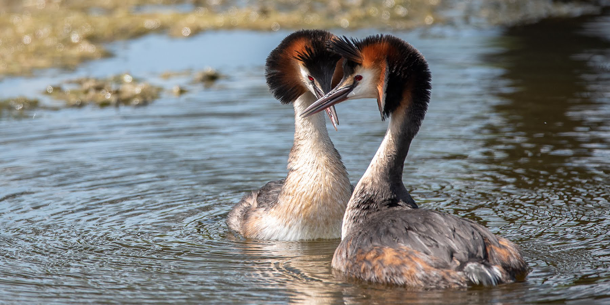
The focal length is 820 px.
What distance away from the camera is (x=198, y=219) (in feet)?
24.9

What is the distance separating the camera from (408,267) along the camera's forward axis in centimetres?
543

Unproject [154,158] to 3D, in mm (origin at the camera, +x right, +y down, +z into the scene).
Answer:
(-1729, 70, 9445)

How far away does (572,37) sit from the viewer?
1550cm

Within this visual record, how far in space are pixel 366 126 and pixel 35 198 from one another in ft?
14.1

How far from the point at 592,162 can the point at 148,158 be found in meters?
4.88

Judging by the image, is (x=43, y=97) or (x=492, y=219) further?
(x=43, y=97)

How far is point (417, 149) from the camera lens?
9570 millimetres

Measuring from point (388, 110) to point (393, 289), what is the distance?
1449 mm

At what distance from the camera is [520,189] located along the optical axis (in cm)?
799

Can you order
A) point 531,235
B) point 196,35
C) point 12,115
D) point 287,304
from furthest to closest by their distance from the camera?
point 196,35, point 12,115, point 531,235, point 287,304

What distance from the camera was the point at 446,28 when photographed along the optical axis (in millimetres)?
16922

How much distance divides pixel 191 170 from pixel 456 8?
1135 centimetres

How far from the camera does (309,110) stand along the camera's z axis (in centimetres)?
655

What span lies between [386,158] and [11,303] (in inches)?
113

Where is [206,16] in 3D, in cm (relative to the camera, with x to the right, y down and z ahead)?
(-218, -300, 1811)

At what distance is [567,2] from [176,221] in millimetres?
14397

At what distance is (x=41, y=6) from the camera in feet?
61.5

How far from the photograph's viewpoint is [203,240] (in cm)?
695

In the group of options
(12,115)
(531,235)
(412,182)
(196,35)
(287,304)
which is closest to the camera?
(287,304)

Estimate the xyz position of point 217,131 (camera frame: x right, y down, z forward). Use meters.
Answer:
(-1.12, -0.27, 10.51)

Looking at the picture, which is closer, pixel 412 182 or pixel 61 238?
pixel 61 238

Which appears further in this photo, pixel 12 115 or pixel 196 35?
pixel 196 35
